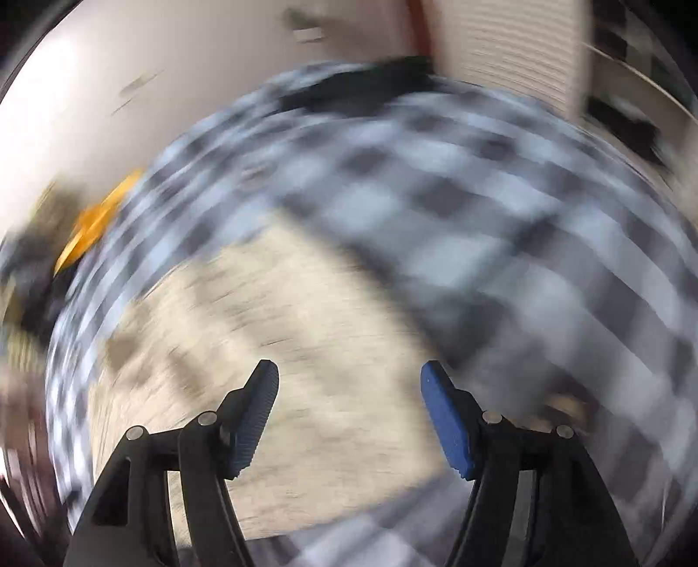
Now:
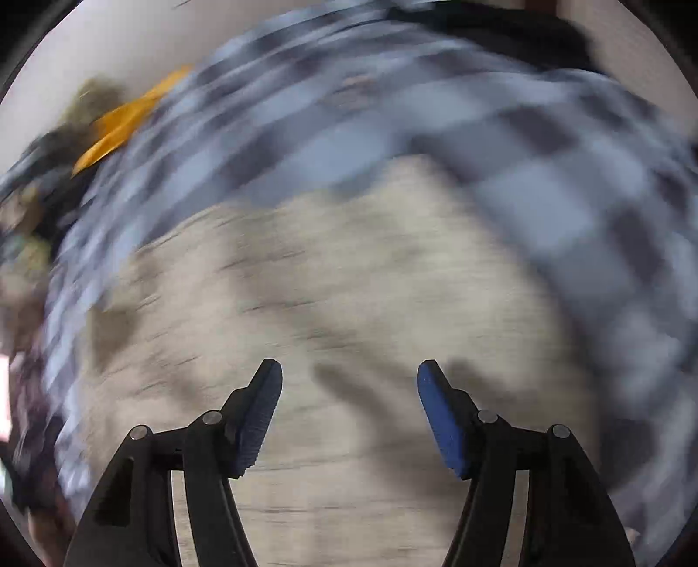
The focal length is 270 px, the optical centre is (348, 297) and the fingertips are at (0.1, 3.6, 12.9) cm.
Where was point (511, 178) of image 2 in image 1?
[341, 209]
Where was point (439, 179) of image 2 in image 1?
[288, 218]
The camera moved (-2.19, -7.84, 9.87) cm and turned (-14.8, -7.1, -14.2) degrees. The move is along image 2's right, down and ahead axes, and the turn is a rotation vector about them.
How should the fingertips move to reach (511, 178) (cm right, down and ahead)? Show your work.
In image 1: (341, 209)
Lens distortion: too large to triangulate
Depth ≈ 17.4 cm
Right of the camera ≈ 13.3 cm
Down from the camera ≈ -9.7 cm
Offset = (right, down, depth) - fingertips = (13.3, -9.7, 17.4) - (0.1, 3.6, 12.9) = (13.2, -13.3, 4.5) cm
Between the fingers? no
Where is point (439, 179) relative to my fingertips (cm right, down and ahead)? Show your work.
In image 1: (288, 218)
Lens distortion: too large to triangulate
Depth ≈ 18.0 cm
Right of the camera ≈ 6.8 cm
Down from the camera ≈ -8.9 cm
Offset = (right, down, depth) - fingertips = (6.8, -8.9, 18.0) - (0.1, 3.6, 12.9) = (6.7, -12.5, 5.1) cm
Between the fingers? no
